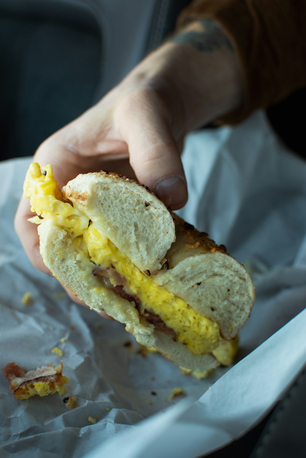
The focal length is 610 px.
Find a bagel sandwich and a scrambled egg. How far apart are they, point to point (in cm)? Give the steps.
Bagel sandwich: at (139, 263), depth ≈ 25.9 cm
Scrambled egg: at (112, 256), depth ≈ 25.7 cm
Offset in the image plane ≈ 1.2 cm
Depth offset = 25.9 - 25.7 = 0.2 cm
Straight-line distance = √(offset in the image plane² + depth offset²) = √(1.2² + 0.2²) = 1.2 cm
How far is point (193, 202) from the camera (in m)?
0.386
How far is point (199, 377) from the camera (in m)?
0.303
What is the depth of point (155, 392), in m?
0.298
